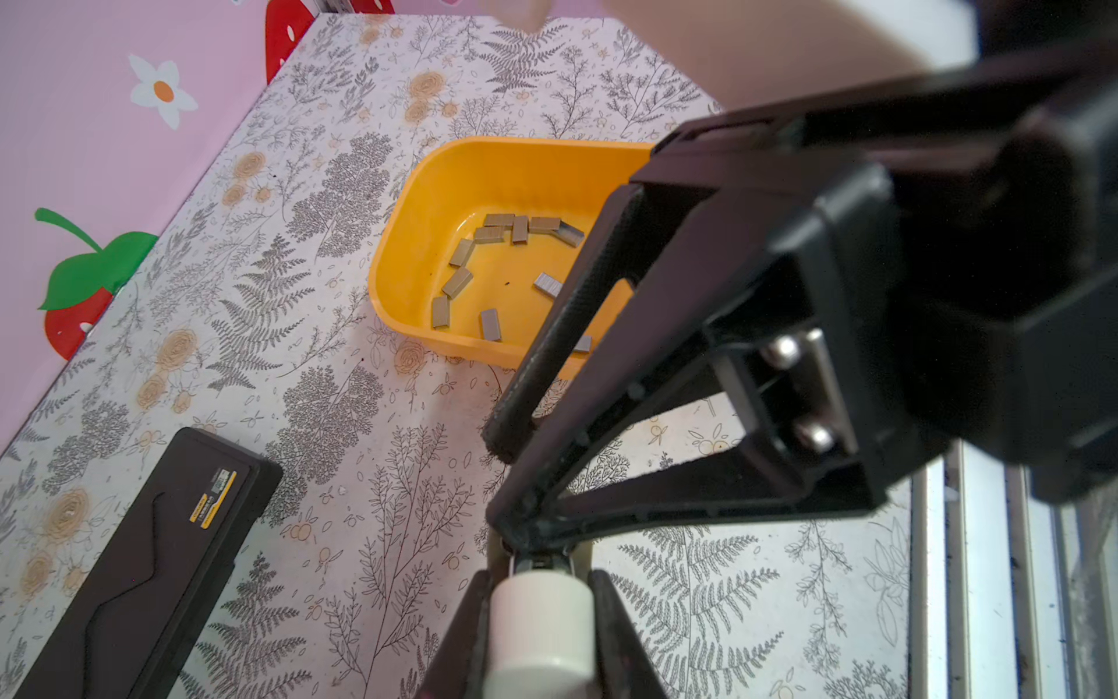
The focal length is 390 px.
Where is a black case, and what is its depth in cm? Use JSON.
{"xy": [118, 646], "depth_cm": 25.6}
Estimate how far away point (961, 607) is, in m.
0.21
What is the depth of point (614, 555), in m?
0.25
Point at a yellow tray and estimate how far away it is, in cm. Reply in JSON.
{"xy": [483, 176], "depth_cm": 33.3}
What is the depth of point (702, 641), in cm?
22.8
